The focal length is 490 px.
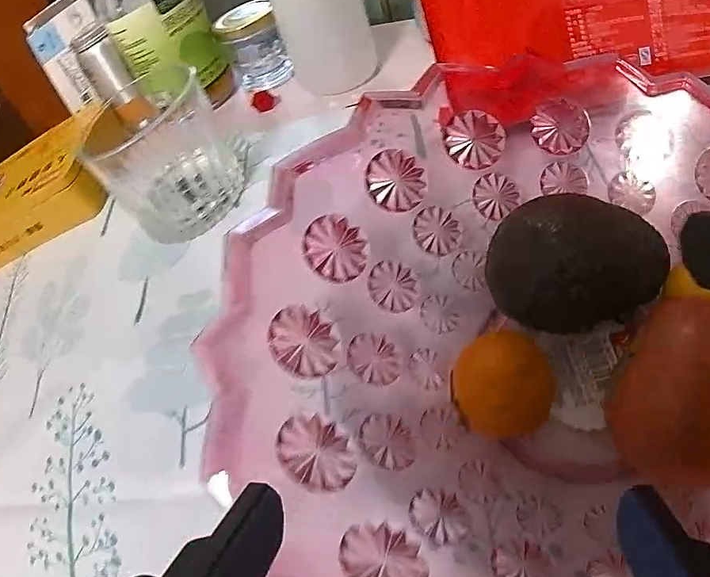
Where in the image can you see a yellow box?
[24,205]

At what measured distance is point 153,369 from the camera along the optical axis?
0.251 meters

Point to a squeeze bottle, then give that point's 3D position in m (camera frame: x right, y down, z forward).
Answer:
[320,14], at (-0.030, -0.184, 0.290)

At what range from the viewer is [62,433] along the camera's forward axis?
0.815ft

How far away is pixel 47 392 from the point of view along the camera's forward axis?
0.269 metres

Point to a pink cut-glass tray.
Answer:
(320, 268)

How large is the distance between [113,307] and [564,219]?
26.4 centimetres

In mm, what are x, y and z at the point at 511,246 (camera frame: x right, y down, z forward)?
(57, -16, 174)

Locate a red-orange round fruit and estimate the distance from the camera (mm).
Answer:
(693, 399), 115 mm

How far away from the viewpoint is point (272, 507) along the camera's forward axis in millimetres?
105

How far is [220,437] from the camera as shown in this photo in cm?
14.2

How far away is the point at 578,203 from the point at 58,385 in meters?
0.308

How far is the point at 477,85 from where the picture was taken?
0.701 feet

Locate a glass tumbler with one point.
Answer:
(161, 165)

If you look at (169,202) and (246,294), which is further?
(169,202)

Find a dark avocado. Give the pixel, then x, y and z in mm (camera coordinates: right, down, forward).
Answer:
[573,272], at (79, -8, 165)

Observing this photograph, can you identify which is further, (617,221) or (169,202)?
(169,202)

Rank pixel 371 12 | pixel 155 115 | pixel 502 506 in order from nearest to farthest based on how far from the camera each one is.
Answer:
1. pixel 502 506
2. pixel 155 115
3. pixel 371 12

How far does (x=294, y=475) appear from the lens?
0.145 meters

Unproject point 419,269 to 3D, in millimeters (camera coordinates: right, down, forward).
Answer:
(28, -8, 214)

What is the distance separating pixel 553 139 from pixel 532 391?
126 mm

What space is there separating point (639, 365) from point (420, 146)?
5.42 inches

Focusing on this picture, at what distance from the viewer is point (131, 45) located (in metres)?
0.305
